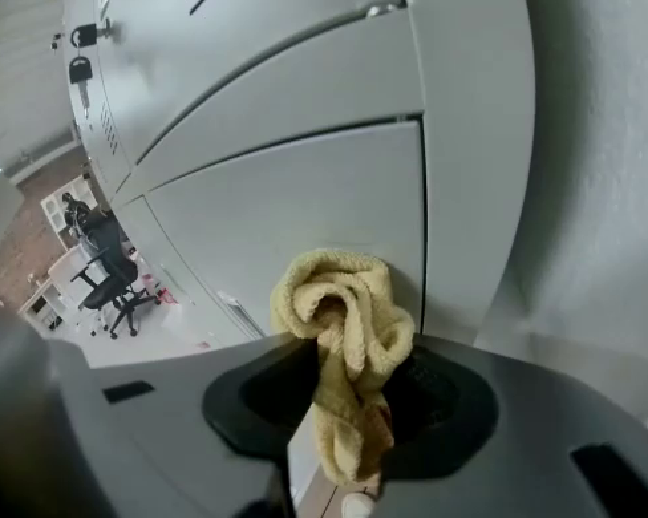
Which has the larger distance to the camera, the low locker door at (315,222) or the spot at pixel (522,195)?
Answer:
low locker door at (315,222)
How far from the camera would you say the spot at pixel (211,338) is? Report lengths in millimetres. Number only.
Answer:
914
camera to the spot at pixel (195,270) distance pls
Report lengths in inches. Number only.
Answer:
9.7
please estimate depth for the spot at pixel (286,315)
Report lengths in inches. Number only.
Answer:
3.7
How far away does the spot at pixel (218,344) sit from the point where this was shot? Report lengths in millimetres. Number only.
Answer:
943
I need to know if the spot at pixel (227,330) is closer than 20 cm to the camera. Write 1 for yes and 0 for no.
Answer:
0
